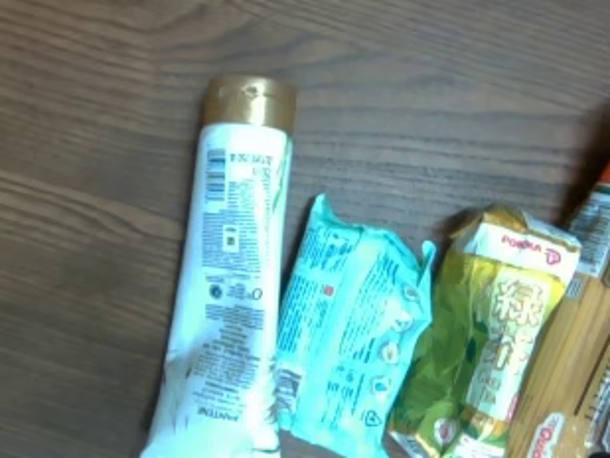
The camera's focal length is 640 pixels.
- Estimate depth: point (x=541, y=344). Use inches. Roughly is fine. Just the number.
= 14
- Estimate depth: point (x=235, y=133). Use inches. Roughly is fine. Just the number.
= 13
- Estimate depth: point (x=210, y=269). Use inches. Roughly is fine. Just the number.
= 13
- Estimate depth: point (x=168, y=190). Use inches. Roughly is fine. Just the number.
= 14
